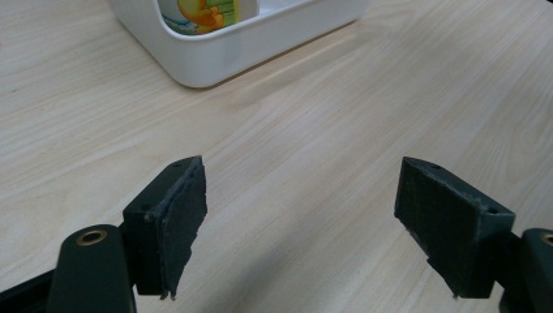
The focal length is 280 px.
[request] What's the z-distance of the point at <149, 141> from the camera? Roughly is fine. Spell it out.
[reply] Eighteen centimetres.
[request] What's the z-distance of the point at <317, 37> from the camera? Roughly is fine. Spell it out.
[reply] Twenty-seven centimetres.
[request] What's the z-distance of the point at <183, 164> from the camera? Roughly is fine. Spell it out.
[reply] Nine centimetres.
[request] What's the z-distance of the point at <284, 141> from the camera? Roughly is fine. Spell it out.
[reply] Twenty centimetres.
